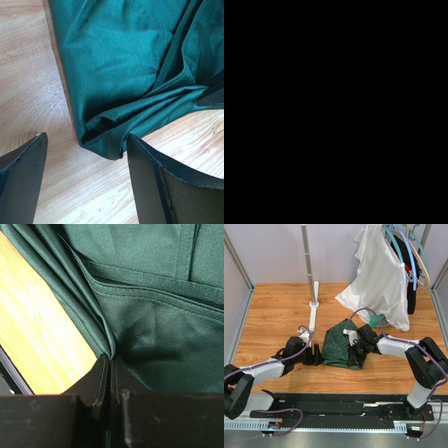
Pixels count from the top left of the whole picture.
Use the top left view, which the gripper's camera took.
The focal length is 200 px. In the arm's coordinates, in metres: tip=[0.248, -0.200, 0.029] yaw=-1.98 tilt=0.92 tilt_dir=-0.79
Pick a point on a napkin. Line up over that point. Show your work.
Napkin: at (115, 60)
Spot straight below the gripper: (76, 135)
Offset right in the picture ≈ 0.036 m
Offset up in the picture ≈ 0.065 m
Picture right, in the arm's axes = (cos(yaw), sin(yaw)) = (cos(-1.98), sin(-1.98)) = (-0.398, -0.917)
Picture up, in the arm's axes = (-sin(yaw), cos(yaw)) = (0.917, -0.398)
Move = offset right × picture right + offset up × picture up = 0.036 × (-0.398, -0.917) + 0.065 × (0.917, -0.398) = (0.045, -0.059) m
Target = tip + move = (0.248, -0.200) + (0.045, -0.059) = (0.293, -0.259) m
Length of the move = √(0.045² + (-0.059)²) = 0.074 m
Lined up already (within 0.02 m)? 0.074 ≥ 0.02, so no
